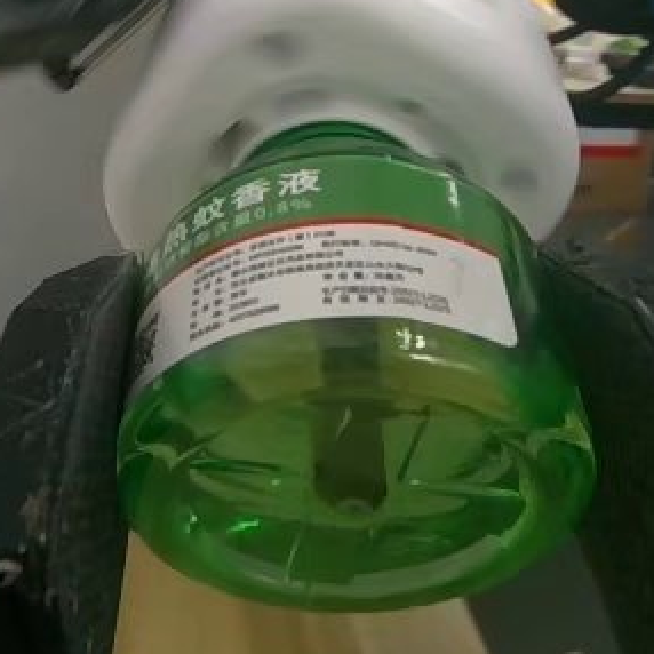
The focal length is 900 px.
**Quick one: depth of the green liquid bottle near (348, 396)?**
6.7 centimeters

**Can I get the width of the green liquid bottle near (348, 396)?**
3.6 centimeters

